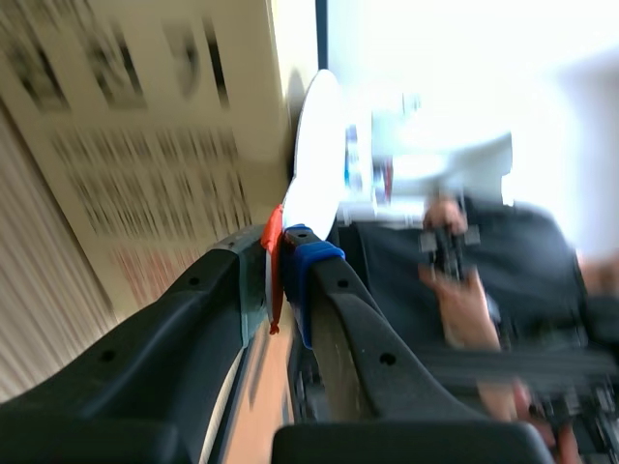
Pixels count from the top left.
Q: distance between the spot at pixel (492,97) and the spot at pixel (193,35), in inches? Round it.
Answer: They're about 102 in apart.
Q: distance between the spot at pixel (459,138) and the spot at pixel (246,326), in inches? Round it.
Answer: They're about 104 in apart.
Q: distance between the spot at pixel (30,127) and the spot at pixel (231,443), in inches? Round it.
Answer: They're about 14 in apart.
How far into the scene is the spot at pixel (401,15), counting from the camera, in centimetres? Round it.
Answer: About 174 cm.
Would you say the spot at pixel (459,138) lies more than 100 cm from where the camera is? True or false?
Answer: True.
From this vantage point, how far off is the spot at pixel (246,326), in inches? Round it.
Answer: That's 4 in.
